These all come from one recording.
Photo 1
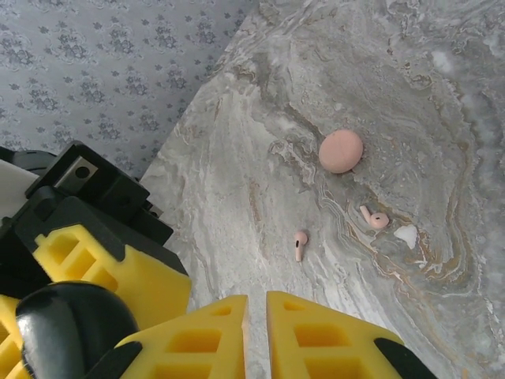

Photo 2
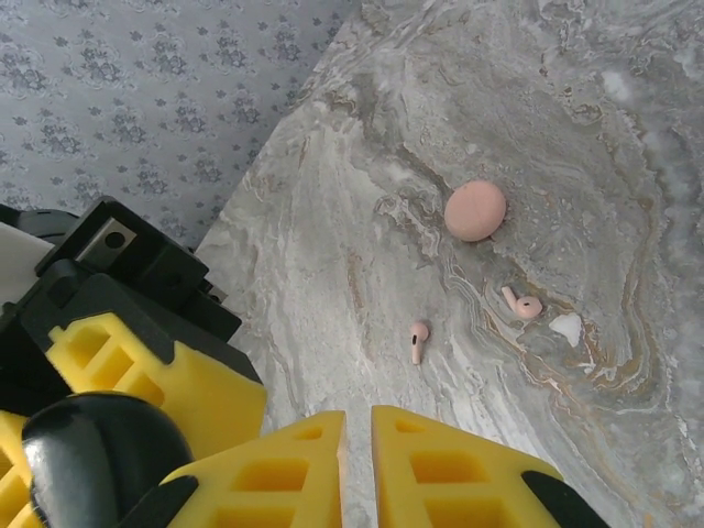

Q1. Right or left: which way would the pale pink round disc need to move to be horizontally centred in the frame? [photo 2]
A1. left

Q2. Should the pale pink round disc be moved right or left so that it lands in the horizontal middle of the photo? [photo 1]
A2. left

